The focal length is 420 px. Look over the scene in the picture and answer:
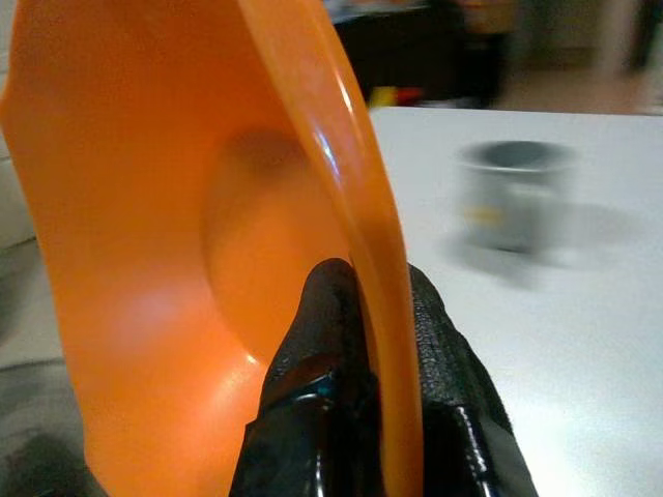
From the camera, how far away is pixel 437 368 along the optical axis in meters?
0.062

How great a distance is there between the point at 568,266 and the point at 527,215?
5.5cm

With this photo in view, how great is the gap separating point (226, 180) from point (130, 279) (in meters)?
0.062

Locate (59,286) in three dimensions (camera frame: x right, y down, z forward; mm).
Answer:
(-110, 17, 169)

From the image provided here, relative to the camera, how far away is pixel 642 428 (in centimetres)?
23.3

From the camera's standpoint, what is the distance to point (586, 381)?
26.5cm

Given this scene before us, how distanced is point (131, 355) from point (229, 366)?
0.137ft

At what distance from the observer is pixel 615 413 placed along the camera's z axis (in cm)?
24.3

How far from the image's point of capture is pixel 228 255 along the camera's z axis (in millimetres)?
161

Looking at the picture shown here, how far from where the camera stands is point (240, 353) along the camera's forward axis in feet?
0.554

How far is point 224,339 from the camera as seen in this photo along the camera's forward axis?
0.561 feet

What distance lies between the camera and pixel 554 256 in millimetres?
376

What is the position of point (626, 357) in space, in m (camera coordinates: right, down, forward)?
(0.194, 0.075, 0.275)

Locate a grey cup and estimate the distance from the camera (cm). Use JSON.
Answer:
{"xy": [513, 191], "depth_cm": 36.5}

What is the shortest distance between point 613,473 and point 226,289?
0.218 m

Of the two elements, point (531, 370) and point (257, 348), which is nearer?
point (257, 348)

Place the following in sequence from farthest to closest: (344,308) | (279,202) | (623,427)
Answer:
(623,427) → (279,202) → (344,308)

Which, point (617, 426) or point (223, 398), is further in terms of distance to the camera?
point (617, 426)
